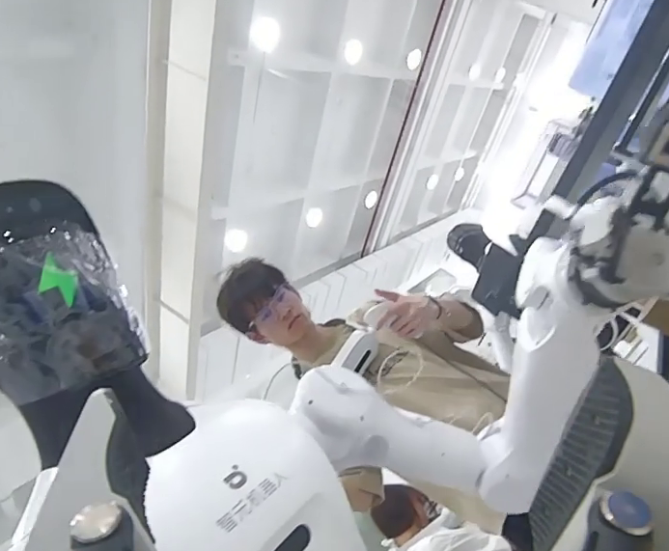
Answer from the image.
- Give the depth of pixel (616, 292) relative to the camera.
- Around 35.5 centimetres.
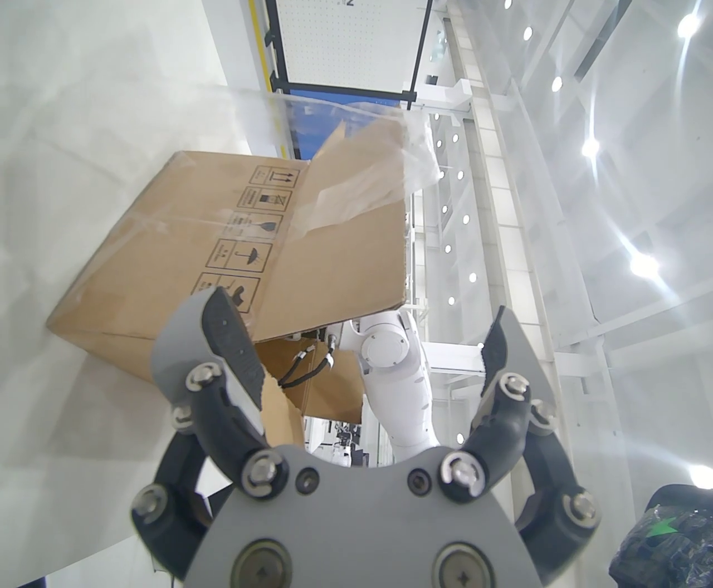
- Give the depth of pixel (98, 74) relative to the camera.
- Around 19.5 centimetres.
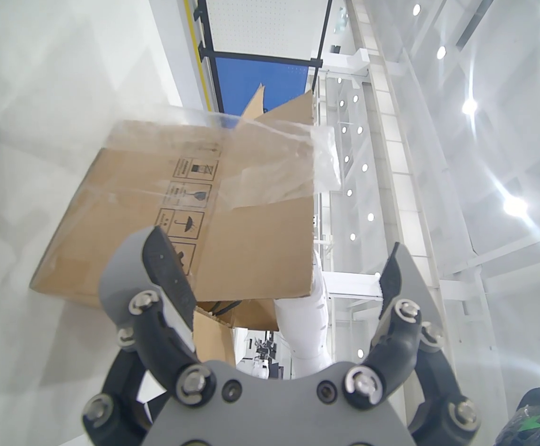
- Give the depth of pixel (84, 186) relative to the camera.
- Around 26.0 centimetres.
